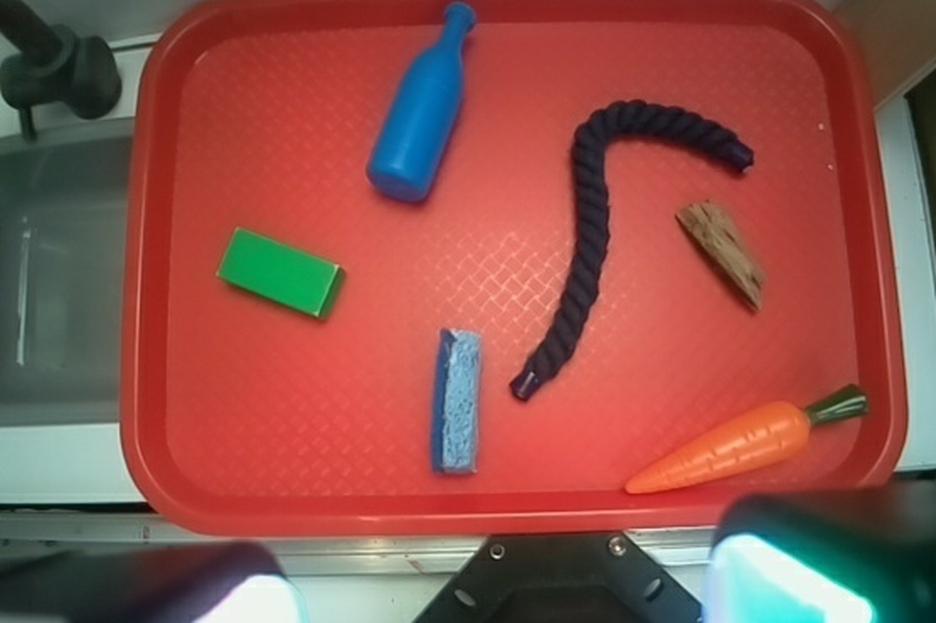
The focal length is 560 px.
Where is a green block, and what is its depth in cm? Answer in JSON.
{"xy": [281, 273], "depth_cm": 28.9}
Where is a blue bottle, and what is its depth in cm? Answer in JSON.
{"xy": [418, 110], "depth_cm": 27.7}
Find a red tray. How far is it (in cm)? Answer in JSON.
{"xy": [505, 490], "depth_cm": 29.2}
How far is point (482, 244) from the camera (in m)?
0.301
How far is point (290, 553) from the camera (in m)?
0.287
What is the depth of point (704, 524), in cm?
28.1
